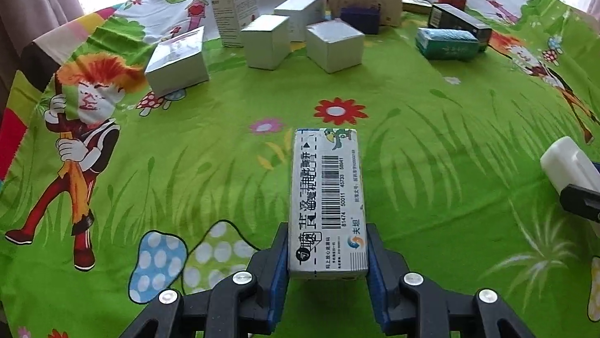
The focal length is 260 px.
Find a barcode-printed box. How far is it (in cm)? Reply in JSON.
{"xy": [326, 217], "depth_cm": 10.5}
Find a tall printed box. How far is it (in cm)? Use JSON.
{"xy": [235, 6], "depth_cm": 23.0}
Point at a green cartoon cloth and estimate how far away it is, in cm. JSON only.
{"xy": [184, 182], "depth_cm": 15.9}
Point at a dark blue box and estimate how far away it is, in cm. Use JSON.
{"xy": [366, 20], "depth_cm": 27.1}
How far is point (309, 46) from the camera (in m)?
0.236
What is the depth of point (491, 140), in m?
0.176
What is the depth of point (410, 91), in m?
0.211
